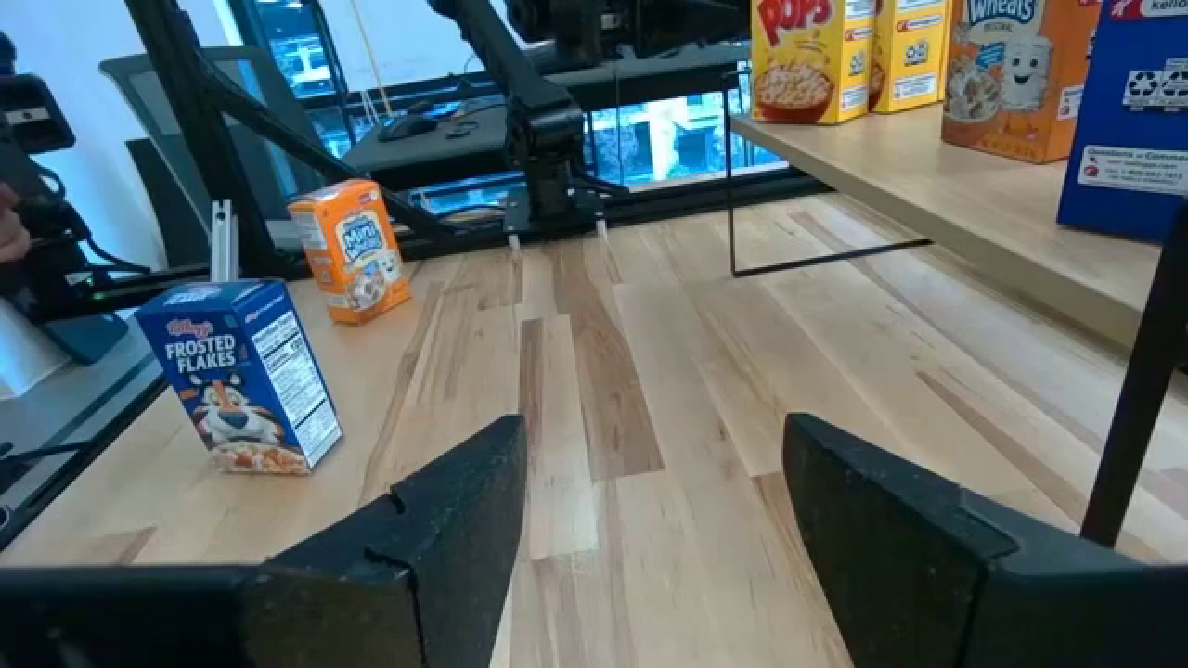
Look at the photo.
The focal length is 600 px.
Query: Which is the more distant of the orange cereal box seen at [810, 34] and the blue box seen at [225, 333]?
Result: the orange cereal box
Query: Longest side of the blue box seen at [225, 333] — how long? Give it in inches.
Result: 5.1 inches
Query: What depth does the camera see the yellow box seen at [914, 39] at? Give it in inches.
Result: 16.0 inches
